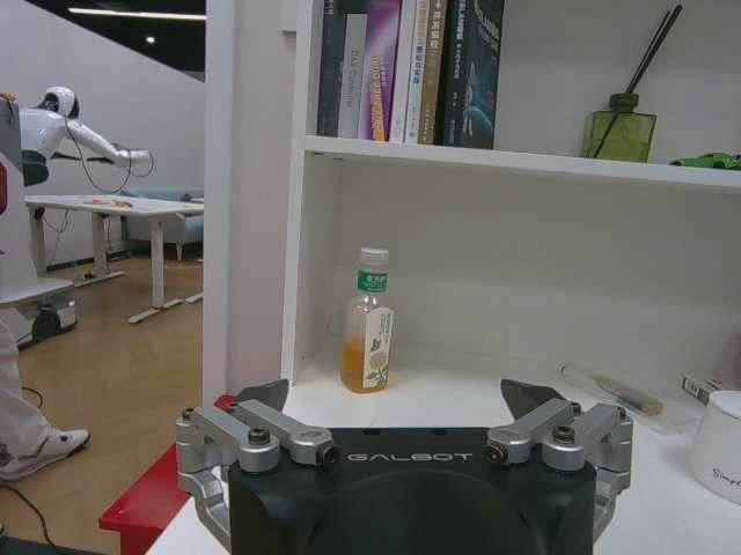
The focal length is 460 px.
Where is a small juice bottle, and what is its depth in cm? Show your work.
Position in the image: (367, 323)
Edges: (362, 392), (376, 248)
Size in the image = sqrt((376 - 362)**2 + (392 - 248)**2) = 145 px
Real size ~ 20.6 cm
Depth = focal length * real size / size in the image = 460 * 20.6 / 145 = 65.4 cm
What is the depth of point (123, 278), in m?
4.191
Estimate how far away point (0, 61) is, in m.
3.482
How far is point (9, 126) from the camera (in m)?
2.314
